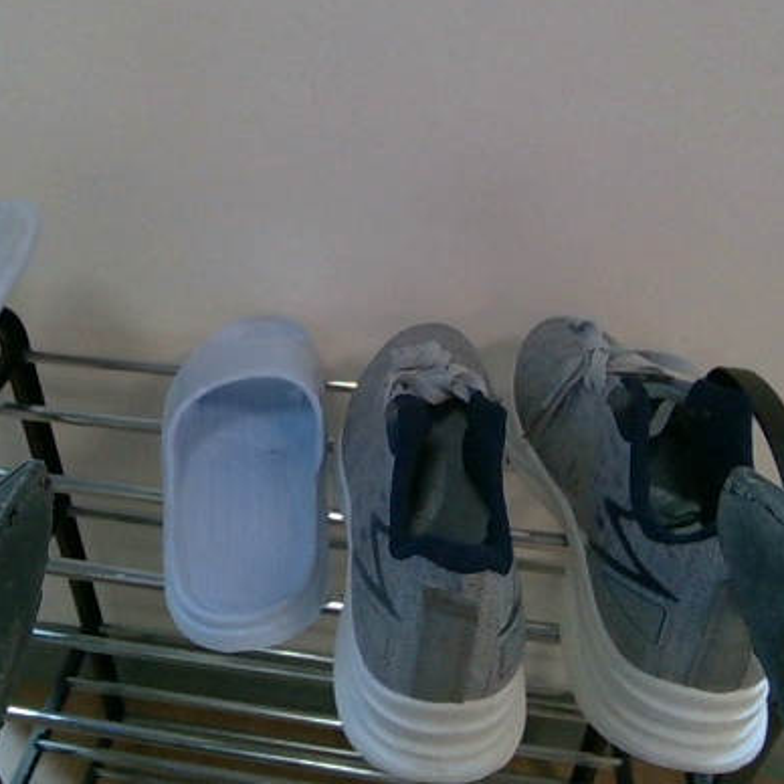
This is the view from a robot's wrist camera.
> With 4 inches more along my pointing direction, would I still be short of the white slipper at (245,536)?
Yes
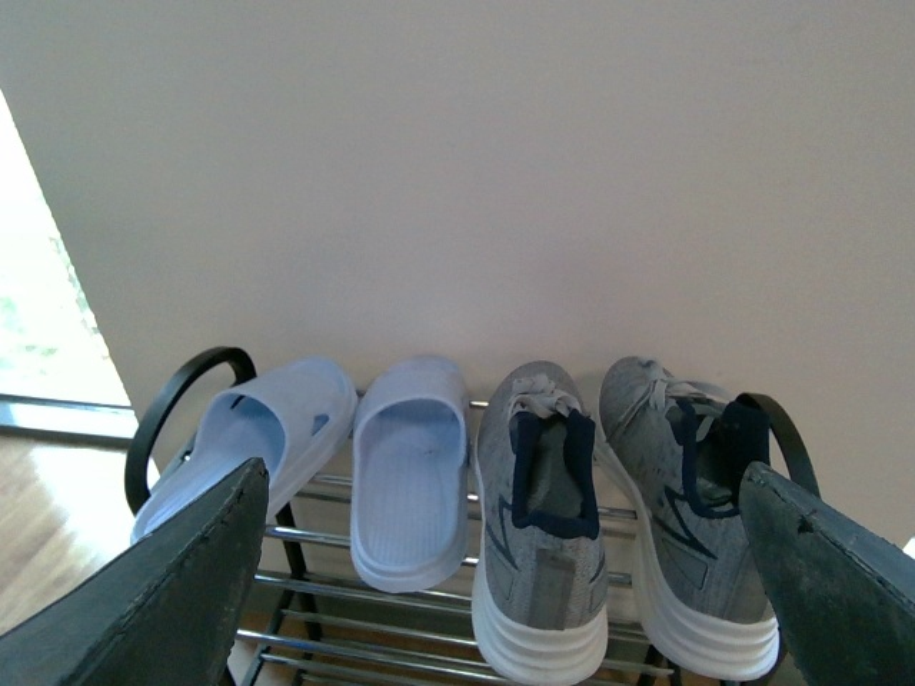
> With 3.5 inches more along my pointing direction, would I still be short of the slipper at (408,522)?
Yes
